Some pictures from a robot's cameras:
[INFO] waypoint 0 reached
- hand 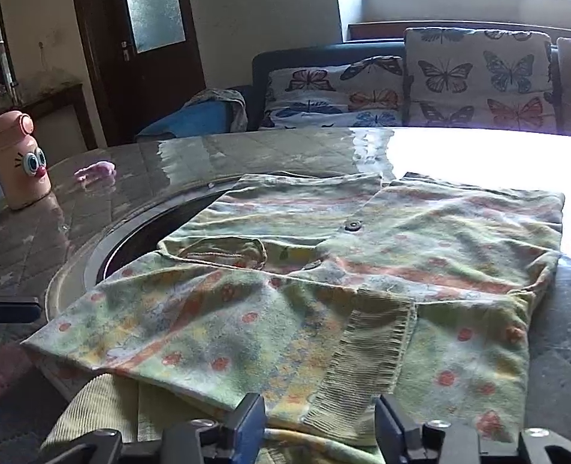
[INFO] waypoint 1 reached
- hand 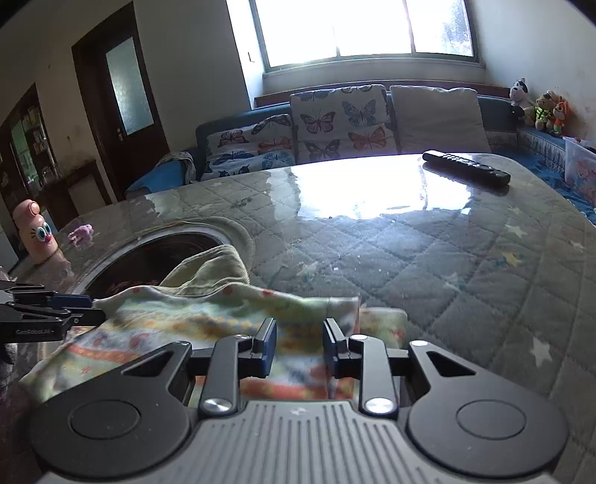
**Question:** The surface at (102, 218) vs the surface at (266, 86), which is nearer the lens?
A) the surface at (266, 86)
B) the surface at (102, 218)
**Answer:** B

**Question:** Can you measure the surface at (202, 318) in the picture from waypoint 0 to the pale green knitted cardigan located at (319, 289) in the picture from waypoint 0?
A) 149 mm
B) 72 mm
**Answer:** B

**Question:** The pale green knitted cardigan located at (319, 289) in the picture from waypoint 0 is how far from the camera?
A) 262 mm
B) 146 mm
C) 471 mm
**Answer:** A

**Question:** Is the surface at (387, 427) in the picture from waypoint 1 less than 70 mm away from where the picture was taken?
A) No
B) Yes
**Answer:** B

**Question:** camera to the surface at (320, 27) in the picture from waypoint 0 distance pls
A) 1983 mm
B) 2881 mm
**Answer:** A

